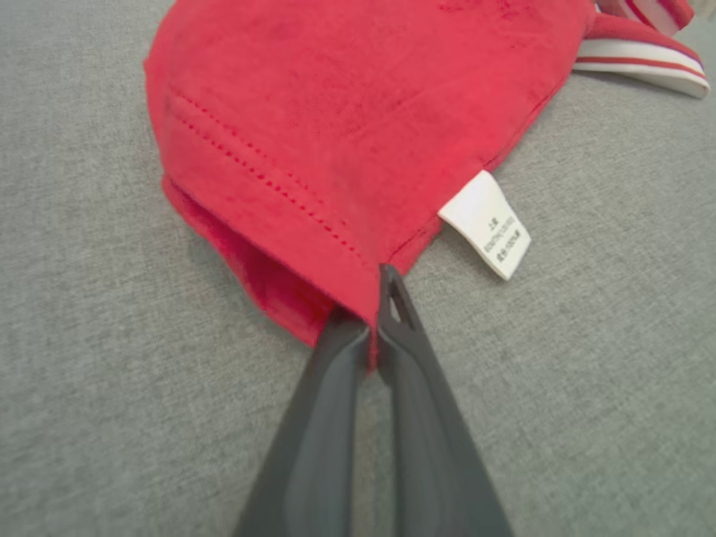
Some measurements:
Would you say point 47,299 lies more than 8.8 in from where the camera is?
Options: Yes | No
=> No
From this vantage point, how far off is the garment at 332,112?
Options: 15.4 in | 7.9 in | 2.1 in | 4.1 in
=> 4.1 in
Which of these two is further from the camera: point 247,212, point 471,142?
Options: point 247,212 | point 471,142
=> point 471,142
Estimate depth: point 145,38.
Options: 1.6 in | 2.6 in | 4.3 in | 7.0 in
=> 7.0 in
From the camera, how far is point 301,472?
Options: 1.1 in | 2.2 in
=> 2.2 in
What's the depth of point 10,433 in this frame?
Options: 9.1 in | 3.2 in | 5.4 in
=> 3.2 in
